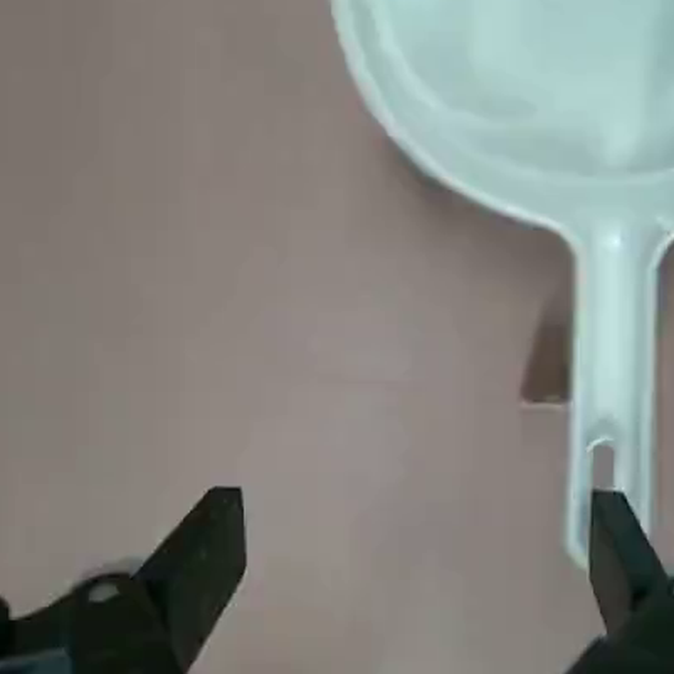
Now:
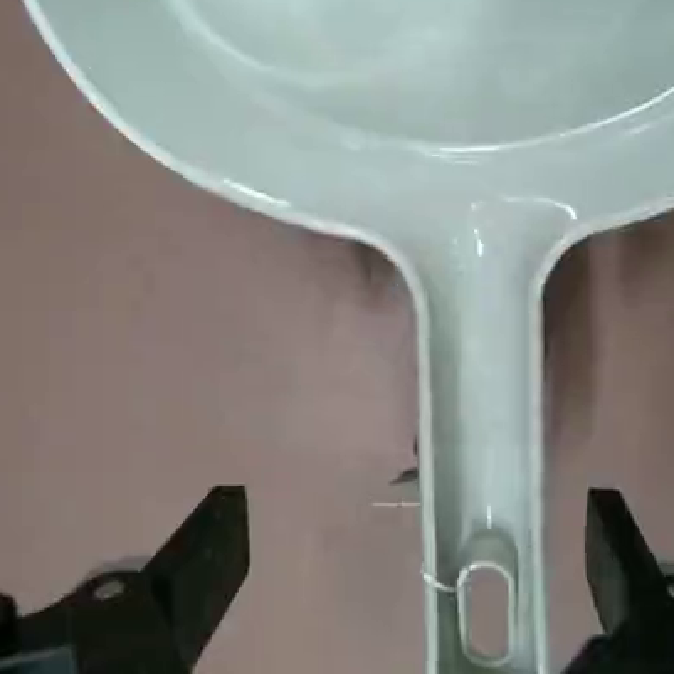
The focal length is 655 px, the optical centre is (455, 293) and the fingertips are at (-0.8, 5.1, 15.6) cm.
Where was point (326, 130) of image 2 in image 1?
[504, 163]
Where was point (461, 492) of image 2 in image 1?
[594, 393]
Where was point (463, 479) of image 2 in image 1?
[595, 385]
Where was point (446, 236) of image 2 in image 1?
[590, 233]
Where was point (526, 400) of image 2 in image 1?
[644, 336]
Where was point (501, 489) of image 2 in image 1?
[621, 394]
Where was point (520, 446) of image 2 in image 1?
[636, 367]
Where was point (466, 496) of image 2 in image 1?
[596, 396]
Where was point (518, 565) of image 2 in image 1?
[625, 444]
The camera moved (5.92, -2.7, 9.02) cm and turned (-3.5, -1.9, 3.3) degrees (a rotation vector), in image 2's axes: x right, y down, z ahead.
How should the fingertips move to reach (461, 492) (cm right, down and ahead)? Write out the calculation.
Same point in image 1: (594, 393)
Lens distortion: small
Corrected for the turn = (594, 393) rotated by (3.5, 1.9, -3.3) degrees = (620, 344)
Disparity in x = 620 - 461 = 159 px
Pixels from centre = 620 - 455 = 165 px
Depth = (focal length · move right - pixels from centre · move ahead) / disparity = (655 · 5.92 - 165 · 9.02) / 159 = (3877.6 - 1488.3) / 159 = 2389.3 / 159 = 15.0 cm
Right of the camera = (x - centre x) · depth / focal length = (461 - 455) · 15.0 / 655 = 0.1 cm
Down from the camera = (y - centre y) · depth / focal length = (492 - 293) · 15.0 / 655 = 4.6 cm
From the fingertips = (right, down, depth) - fingertips = (0.1, 4.6, 15.0) - (-0.8, 5.1, 15.6) = (0.9, -0.5, -0.6) cm
Between the fingers? yes
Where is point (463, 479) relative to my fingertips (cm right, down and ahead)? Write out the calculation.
Same point in image 1: (595, 385)
Lens distortion: small
Corrected for the turn = (595, 385) rotated by (3.5, 1.9, -3.3) degrees = (621, 336)
Disparity in x = 621 - 463 = 158 px
Pixels from centre = 621 - 455 = 166 px
Depth = (focal length · move right - pixels from centre · move ahead) / disparity = (655 · 5.92 - 166 · 9.02) / 158 = (3877.6 - 1497.32) / 158 = 2380.28 / 158 = 15.1 cm
Right of the camera = (x - centre x) · depth / focal length = (463 - 455) · 15.1 / 655 = 0.2 cm
Down from the camera = (y - centre y) · depth / focal length = (479 - 293) · 15.1 / 655 = 4.3 cm
From the fingertips = (right, down, depth) - fingertips = (0.2, 4.3, 15.1) - (-0.8, 5.1, 15.6) = (1.0, -0.8, -0.5) cm
Between the fingers? yes
